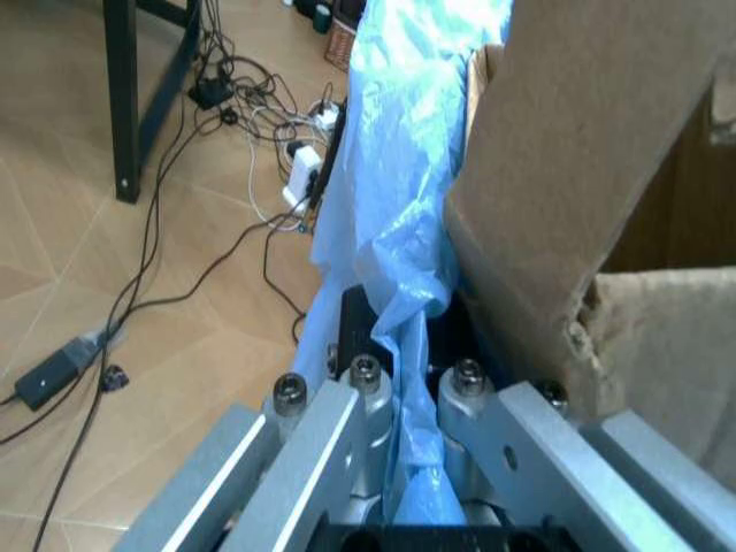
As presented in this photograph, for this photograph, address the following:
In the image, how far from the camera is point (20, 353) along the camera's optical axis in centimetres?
81.7

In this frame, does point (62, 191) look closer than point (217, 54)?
Yes

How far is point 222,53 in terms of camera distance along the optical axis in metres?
1.701

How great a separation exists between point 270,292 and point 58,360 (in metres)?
0.525

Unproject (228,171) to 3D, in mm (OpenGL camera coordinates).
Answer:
(-502, 293, -1349)

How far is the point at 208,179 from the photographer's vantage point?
50.94 inches

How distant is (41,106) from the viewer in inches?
46.31

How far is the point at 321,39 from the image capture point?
7.255 feet

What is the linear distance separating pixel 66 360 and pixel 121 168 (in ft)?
1.419

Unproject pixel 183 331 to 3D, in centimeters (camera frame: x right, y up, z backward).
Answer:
(-48.6, -10.4, -98.5)

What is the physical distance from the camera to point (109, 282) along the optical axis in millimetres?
974

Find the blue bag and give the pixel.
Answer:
(397,265)

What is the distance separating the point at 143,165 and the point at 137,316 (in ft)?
1.483

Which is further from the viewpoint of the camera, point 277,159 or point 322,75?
point 322,75

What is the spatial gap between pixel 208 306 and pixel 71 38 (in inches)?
40.89

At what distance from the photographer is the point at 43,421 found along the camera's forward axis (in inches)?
30.36

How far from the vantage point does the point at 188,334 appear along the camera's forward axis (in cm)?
98.7
